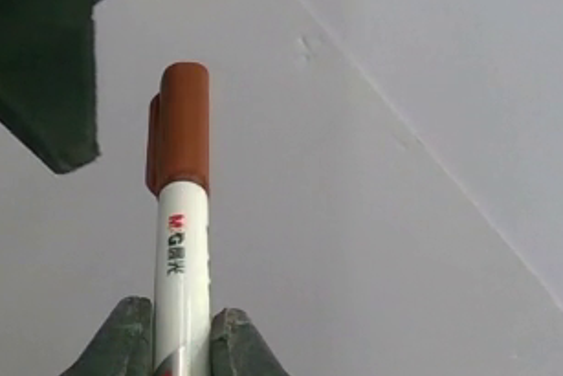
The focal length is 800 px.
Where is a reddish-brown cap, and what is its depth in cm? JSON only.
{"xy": [178, 109], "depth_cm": 17.3}
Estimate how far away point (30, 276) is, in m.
0.807
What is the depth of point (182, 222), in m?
0.149
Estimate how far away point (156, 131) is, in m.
0.175
